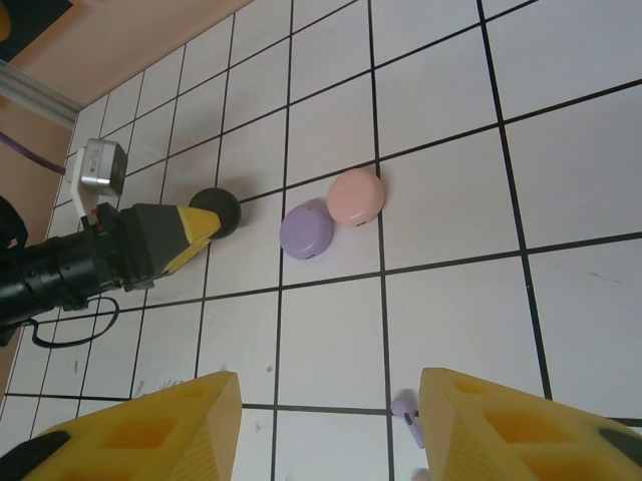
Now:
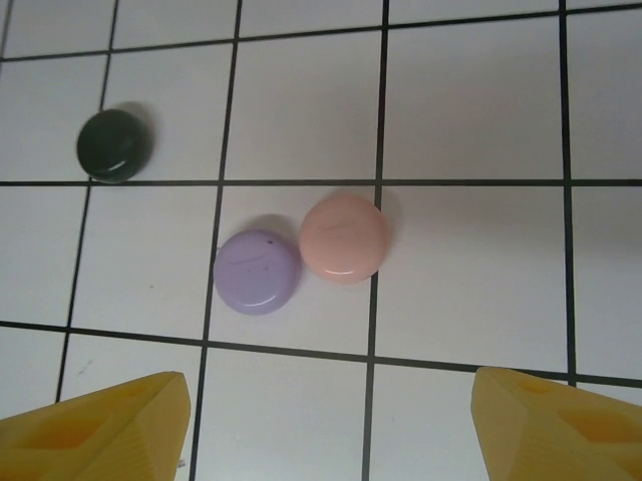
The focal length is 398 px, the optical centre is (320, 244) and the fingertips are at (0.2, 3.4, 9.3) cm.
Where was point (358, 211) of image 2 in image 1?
[359, 176]
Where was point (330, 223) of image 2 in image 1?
[344, 186]
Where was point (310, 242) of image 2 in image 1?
[333, 200]
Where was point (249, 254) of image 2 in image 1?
[297, 218]
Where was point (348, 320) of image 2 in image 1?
[366, 251]
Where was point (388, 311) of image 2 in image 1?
[391, 238]
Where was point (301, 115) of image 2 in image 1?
[327, 135]
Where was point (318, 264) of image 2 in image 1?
[340, 214]
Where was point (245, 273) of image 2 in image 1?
[295, 230]
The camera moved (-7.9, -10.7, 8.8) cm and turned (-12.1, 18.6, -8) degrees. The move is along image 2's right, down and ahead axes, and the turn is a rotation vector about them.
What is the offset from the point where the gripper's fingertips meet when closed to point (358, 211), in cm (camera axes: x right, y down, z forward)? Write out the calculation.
Same point in image 1: (359, 176)
Lens distortion: small
Without the rotation = (359, 176) rotated by (12.1, -18.6, 8) degrees = (243, 80)
Shift in y = 80 - 211 = -131 px
Pixels from centre = 80 - 244 = -164 px
Depth = (focal length * move down - pixels from centre * move ahead) / shift = (398 * (-10.7) - (-164) * 8.8) / (-131) = (-4258.6 - (-1443.2)) / (-131) = -2815.4 / (-131) = 21.5 cm
Right of the camera = (x - centre x) * depth / focal length = (358 - 320) * 21.5 / 398 = 2.1 cm
Down from the camera = (y - centre y) * depth / focal length = (211 - 244) * 21.5 / 398 = -1.8 cm
Offset = (right, down, depth) - fingertips = (2.1, -1.8, 21.5) - (0.2, 3.4, 9.3) = (1.9, -5.2, 12.2) cm
Would closing now pinch that exact spot? no
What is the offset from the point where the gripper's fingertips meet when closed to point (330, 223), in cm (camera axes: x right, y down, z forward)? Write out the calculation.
Same point in image 1: (344, 186)
Lens distortion: small
Without the rotation = (344, 186) rotated by (12.1, -18.6, 8) degrees = (225, 87)
Shift in y = 87 - 223 = -136 px
Pixels from centre = 87 - 244 = -157 px
Depth = (focal length * move down - pixels from centre * move ahead) / shift = (398 * (-10.7) - (-157) * 8.8) / (-136) = (-4258.6 - (-1381.6)) / (-136) = -2877 / (-136) = 21.2 cm
Right of the camera = (x - centre x) * depth / focal length = (330 - 320) * 21.2 / 398 = 0.5 cm
Down from the camera = (y - centre y) * depth / focal length = (223 - 244) * 21.2 / 398 = -1.1 cm
Offset = (right, down, depth) - fingertips = (0.5, -1.1, 21.2) - (0.2, 3.4, 9.3) = (0.3, -4.5, 11.9) cm
Would closing now pinch that exact spot? no
